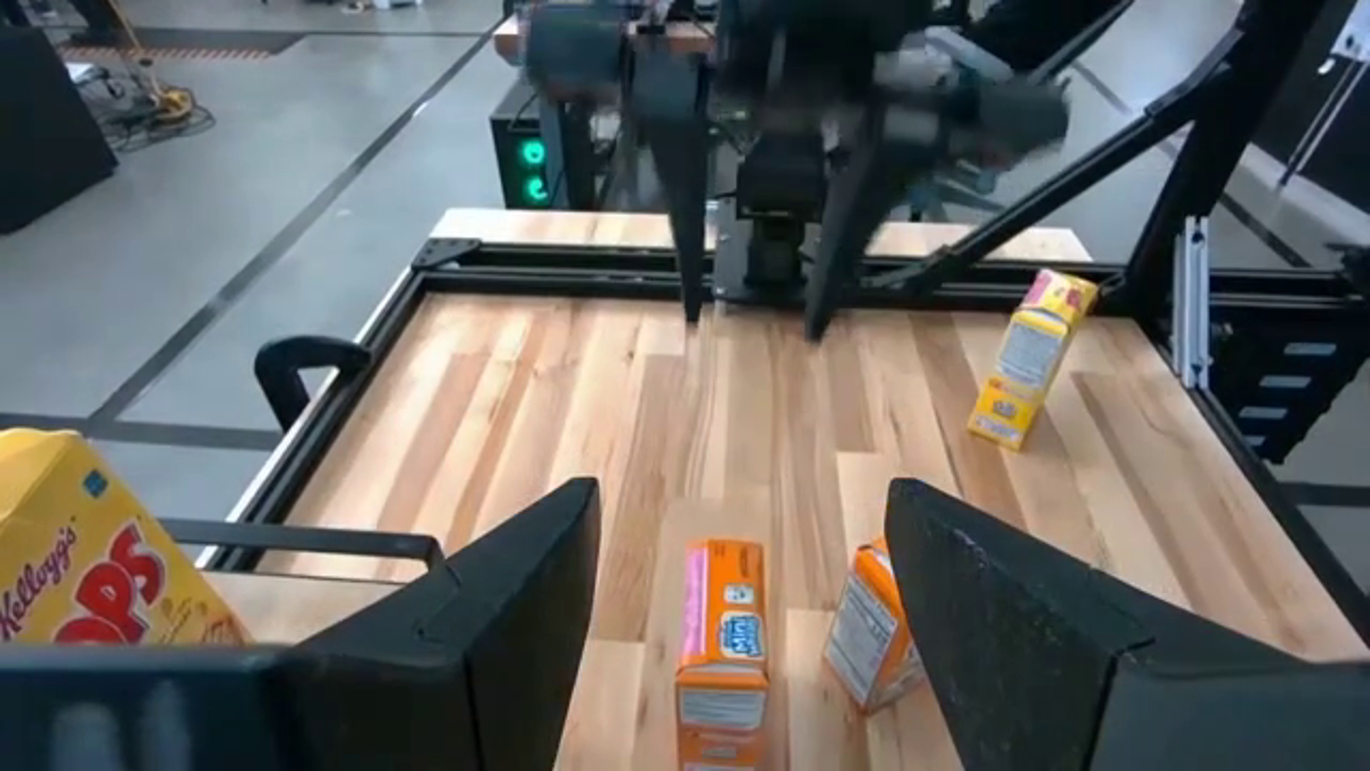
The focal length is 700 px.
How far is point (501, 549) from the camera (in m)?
0.079
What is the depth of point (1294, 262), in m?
2.569
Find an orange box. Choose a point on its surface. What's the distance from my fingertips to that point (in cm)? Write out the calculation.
Where the fingertips would meet: pixel (753, 513), depth ≈ 11.0 cm
Orange box: pixel (720, 673), depth ≈ 29.2 cm
Ahead = object depth − fingertip depth = 29.2 − 11.0 = 18.2 cm
Right of the fingertips ≈ 0.3 cm
Down from the fingertips ≈ 10.0 cm
Total distance = √(ahead² + right² + down²) = √(18.2² + 0.3² + 10.0²) = 20.8 cm
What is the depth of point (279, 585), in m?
0.296
